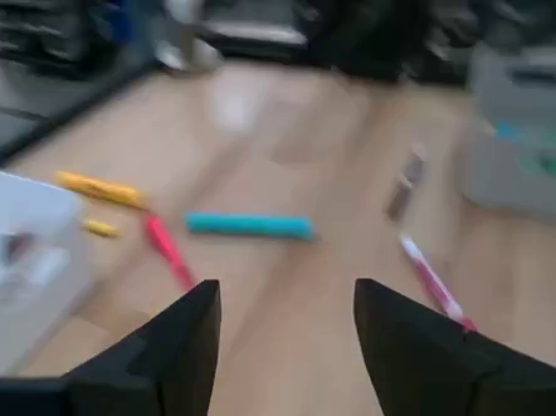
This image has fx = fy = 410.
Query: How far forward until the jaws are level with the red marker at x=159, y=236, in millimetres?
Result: 264 mm
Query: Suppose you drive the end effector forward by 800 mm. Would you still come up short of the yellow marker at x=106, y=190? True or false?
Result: false
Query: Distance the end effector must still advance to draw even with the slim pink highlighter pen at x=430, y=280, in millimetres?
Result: 205 mm
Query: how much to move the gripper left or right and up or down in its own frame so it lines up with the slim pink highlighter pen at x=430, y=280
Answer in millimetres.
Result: right: 135 mm; down: 98 mm
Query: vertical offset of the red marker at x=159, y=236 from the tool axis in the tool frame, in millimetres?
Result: down: 82 mm
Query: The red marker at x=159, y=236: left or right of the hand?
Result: left
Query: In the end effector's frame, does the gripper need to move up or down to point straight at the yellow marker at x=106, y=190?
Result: down
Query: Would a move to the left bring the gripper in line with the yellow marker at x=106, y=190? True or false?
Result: true
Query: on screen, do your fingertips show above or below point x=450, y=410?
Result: above
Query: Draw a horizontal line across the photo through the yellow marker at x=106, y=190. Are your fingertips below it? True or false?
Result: true
